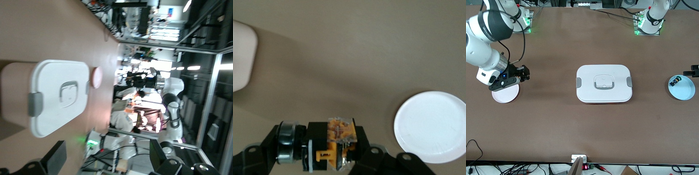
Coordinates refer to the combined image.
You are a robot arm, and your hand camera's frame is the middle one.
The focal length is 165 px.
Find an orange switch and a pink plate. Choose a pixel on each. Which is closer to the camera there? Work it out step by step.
Orange switch: at (332, 143), depth ~ 12.4 cm
Pink plate: at (432, 128), depth ~ 41.8 cm
Depths: 12.4 < 41.8
Closer to the camera: orange switch
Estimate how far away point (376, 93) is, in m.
0.44
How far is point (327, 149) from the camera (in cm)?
12.5
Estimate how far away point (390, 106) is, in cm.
43.4
